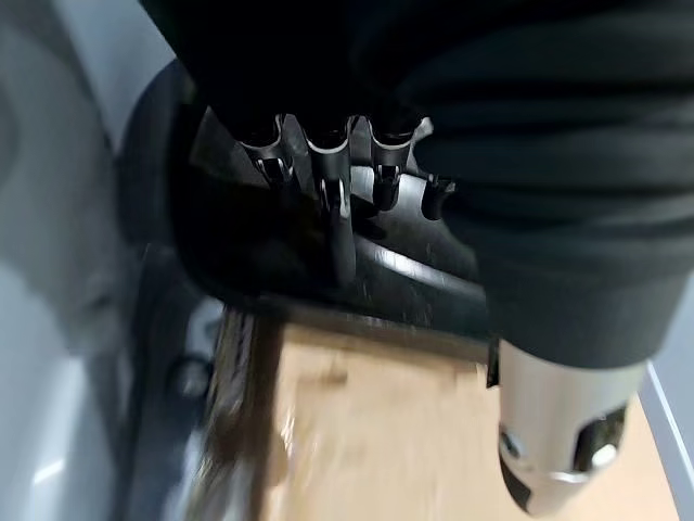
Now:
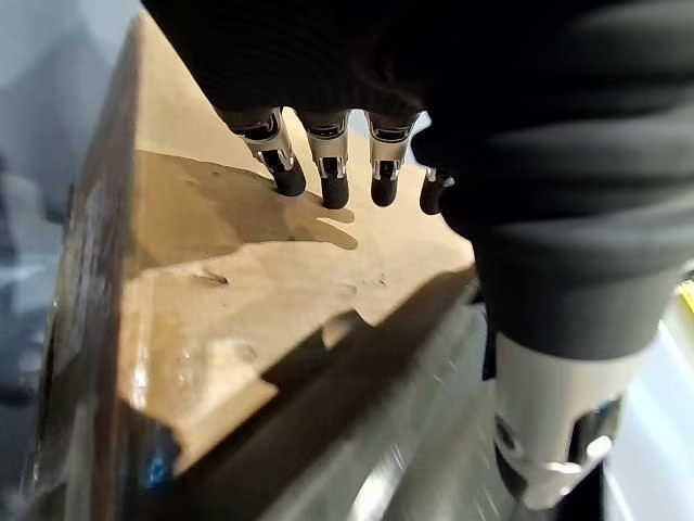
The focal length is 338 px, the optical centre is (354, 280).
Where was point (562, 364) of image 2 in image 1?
on the gripper
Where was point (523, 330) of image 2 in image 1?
on the gripper
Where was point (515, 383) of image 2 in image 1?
on the gripper
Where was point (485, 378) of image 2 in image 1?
on the gripper
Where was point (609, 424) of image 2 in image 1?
on the gripper
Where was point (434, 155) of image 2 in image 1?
on the gripper
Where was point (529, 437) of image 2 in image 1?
on the gripper
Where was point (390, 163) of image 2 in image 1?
on the gripper
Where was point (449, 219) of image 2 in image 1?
on the gripper
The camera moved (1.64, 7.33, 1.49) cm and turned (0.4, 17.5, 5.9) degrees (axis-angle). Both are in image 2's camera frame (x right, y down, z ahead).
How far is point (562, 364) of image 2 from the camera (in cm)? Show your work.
Match in image 1: it moves with the camera, so can't triangulate
Depth by eye ≈ 6.1 cm
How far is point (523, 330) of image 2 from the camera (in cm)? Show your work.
Match in image 1: it moves with the camera, so can't triangulate
Depth by eye ≈ 6.2 cm
